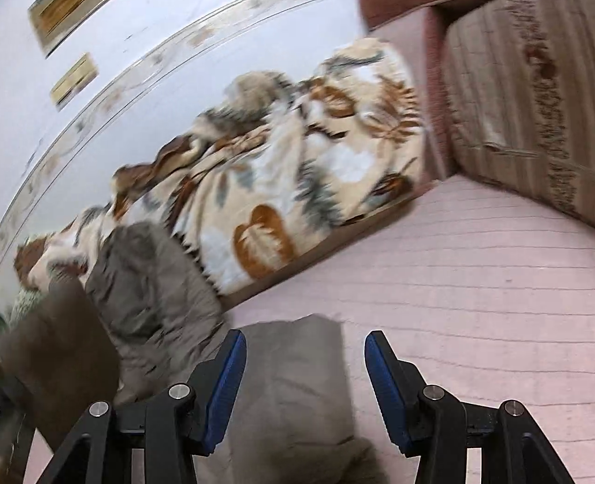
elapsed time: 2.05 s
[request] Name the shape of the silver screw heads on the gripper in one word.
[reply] Round
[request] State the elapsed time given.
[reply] 2.05 s
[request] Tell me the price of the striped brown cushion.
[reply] I can't tell its price from the photo.
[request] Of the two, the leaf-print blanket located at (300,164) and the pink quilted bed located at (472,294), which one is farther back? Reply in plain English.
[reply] The farther one is the leaf-print blanket.
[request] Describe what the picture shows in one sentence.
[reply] A black and blue two-fingered gripper is held over a pink bedspread with a grey-brown garment on it, with a leaf-patterned blanket and a striped brown cushion behind.
